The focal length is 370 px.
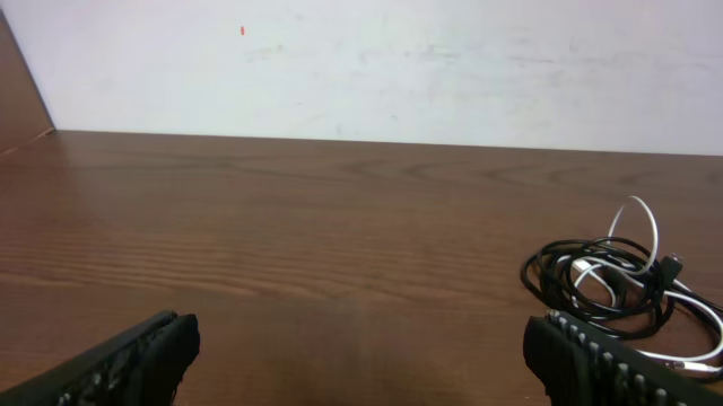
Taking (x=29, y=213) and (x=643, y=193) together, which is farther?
(x=643, y=193)

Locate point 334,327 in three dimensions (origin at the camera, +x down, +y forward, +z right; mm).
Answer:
(100, 295, -23)

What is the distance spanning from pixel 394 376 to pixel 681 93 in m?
0.614

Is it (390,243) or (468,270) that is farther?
(390,243)

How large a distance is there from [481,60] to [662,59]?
260mm

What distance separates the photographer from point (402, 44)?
1.735 feet

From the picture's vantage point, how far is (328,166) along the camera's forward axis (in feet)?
1.752

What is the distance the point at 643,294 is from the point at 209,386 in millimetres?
358

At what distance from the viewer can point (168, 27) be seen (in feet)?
1.743

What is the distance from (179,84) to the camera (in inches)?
22.67

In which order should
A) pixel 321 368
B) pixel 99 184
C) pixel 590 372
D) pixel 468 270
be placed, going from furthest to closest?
pixel 99 184 → pixel 468 270 → pixel 321 368 → pixel 590 372

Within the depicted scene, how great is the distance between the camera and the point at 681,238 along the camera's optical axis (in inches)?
16.14

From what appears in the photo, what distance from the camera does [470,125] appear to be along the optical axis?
0.590m

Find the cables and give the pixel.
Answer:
(616, 285)

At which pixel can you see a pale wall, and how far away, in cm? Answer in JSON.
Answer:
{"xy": [373, 62], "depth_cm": 54.4}

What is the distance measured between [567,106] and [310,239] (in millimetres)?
455

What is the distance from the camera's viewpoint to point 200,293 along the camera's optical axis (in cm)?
32.0

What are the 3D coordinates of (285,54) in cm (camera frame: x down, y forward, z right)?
(-22.2, 54.4, -11.7)

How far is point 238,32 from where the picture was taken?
530mm
